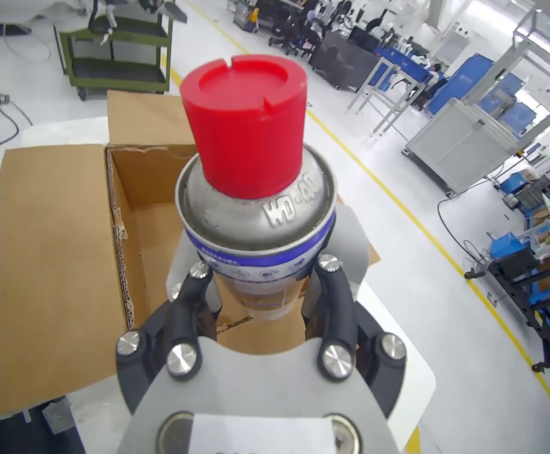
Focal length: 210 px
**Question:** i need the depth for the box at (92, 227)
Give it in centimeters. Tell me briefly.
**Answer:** The estimated depth of the box at (92, 227) from the camera is 23.6 centimeters.

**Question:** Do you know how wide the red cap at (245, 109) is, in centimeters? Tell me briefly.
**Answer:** The real width of the red cap at (245, 109) is roughly 3.2 centimeters.

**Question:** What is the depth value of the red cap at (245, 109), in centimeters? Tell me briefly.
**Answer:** The camera is separated from the red cap at (245, 109) by 4.7 centimeters.

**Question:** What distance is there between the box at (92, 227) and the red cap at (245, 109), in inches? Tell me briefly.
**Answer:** The distance separating the box at (92, 227) and the red cap at (245, 109) is roughly 10.8 inches.

